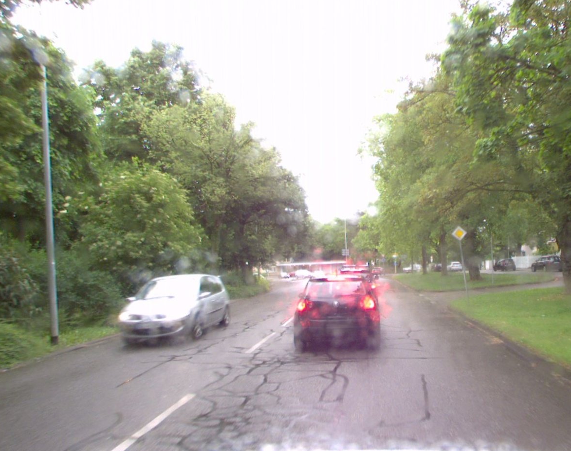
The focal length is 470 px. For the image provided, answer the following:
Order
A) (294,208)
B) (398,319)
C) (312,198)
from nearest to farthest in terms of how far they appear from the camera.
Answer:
(398,319)
(294,208)
(312,198)

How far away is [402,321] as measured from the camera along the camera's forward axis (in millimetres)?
13547

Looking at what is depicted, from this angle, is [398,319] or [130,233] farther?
[130,233]

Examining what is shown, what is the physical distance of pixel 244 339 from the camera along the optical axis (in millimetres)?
11144

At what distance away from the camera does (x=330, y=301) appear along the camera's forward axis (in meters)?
8.77

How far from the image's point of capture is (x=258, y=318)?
16.1 metres

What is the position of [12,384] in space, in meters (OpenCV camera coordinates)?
(-4.21, 2.50, 8.01)

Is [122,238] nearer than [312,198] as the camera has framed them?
Yes

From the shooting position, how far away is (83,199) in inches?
727

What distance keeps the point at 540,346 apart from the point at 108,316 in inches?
522

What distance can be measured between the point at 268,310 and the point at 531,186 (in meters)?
11.7

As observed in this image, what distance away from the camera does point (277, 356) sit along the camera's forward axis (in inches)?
344

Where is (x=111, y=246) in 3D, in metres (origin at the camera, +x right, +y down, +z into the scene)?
(-5.92, 0.80, 17.73)

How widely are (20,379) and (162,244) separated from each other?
978 centimetres

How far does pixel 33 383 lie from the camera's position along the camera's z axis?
7794 millimetres

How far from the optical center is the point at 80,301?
52.1ft

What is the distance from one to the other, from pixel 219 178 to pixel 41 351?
18.8 metres

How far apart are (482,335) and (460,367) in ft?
12.4

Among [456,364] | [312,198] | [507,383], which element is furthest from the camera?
[312,198]

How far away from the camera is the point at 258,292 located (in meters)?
34.7

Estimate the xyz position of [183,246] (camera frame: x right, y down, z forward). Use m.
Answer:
(-3.65, 0.86, 18.57)

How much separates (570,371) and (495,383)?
1.22m

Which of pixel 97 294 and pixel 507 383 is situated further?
pixel 97 294
